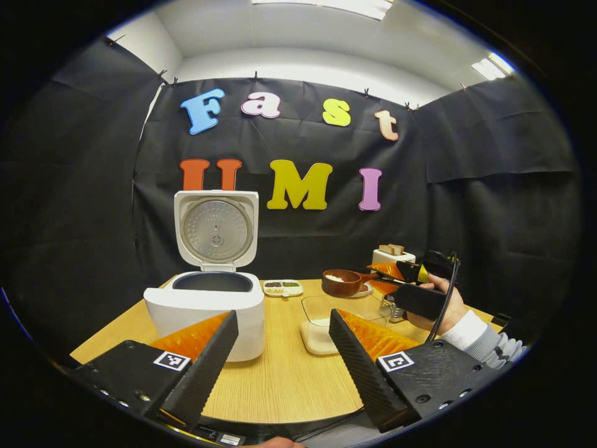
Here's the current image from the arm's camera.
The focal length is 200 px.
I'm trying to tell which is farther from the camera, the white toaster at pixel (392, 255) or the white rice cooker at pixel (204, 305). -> When the white toaster at pixel (392, 255) and the white rice cooker at pixel (204, 305) are compared by camera distance, the farther is the white toaster.
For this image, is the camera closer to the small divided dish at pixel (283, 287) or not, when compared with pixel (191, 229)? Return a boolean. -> false
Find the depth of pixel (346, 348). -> From where the picture was taken, pixel (346, 348) is about 3.9 inches away.
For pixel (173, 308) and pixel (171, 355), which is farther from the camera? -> Of pixel (173, 308) and pixel (171, 355), the one farther from the camera is pixel (173, 308).
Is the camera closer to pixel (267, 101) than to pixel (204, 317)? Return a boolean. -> false
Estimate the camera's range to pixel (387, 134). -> The camera sees pixel (387, 134) at a depth of 39.9 inches.
